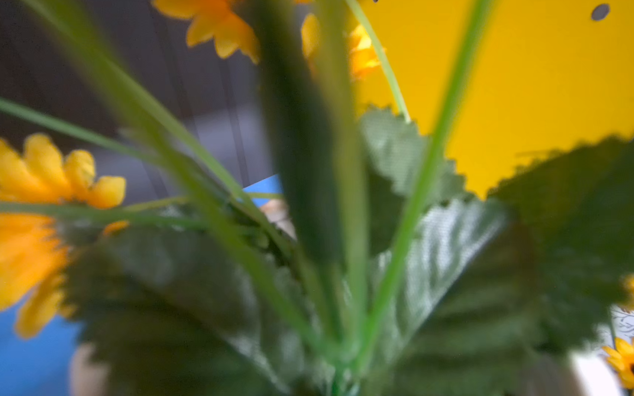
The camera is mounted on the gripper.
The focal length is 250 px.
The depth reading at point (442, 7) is 0.152 m.
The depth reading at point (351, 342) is 0.071 m.
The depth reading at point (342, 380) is 0.068 m.
